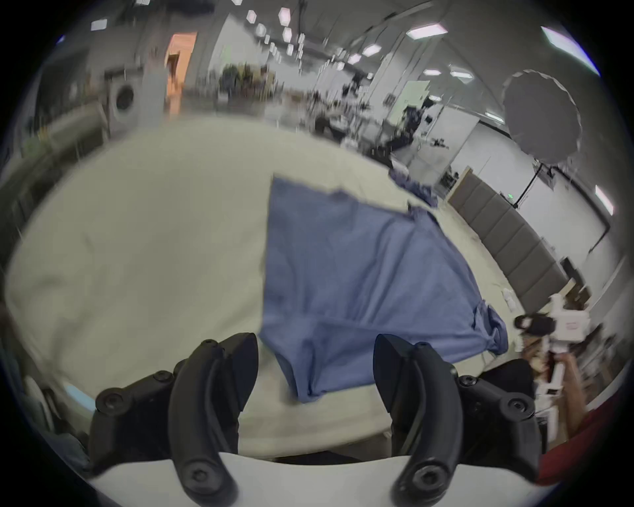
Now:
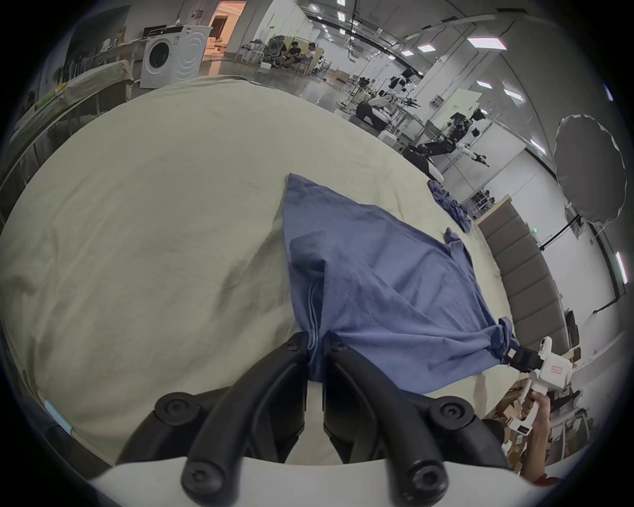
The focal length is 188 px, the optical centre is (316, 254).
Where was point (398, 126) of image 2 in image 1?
[357, 132]
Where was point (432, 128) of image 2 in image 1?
[389, 126]
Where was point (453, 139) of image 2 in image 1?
[409, 131]
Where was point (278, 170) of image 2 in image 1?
[260, 179]
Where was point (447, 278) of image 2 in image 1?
[414, 236]
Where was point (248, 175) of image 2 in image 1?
[240, 184]
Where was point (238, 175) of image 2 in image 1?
[232, 185]
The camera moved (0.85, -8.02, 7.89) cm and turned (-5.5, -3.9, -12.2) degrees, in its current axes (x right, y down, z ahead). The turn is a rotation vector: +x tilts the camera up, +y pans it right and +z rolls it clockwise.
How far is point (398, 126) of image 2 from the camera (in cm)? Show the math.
Match in image 1: (357, 132)
Lens distortion: too large to triangulate
Depth by eye ≈ 309.5 cm
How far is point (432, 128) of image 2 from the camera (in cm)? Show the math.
Match in image 1: (389, 126)
Lens distortion: too large to triangulate
Depth by eye ≈ 257.0 cm
